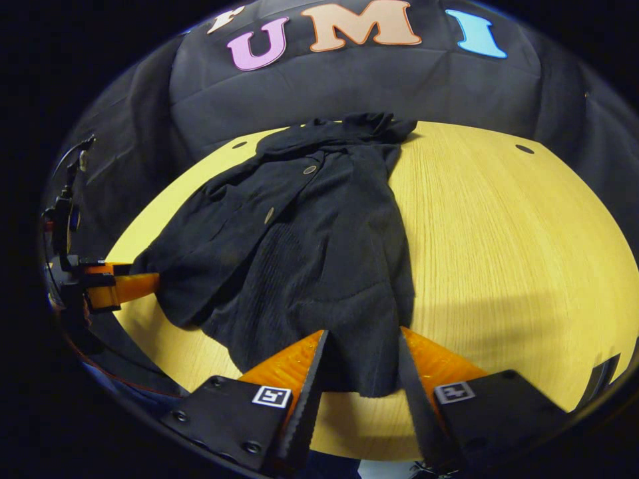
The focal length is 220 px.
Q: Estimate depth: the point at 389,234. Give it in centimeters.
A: 18.7 cm.
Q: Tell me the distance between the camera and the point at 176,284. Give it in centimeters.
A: 20.4 cm.
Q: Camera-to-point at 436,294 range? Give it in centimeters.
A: 14.2 cm.
